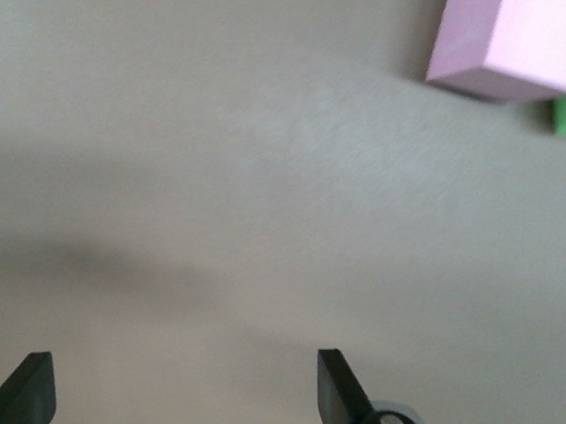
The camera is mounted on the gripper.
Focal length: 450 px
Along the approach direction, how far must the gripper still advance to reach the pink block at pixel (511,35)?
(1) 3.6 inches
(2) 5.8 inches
(1) 3.6 inches
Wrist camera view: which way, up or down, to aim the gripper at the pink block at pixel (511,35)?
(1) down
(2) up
(2) up
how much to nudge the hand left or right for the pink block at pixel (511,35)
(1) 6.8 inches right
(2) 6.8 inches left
(1) 6.8 inches right
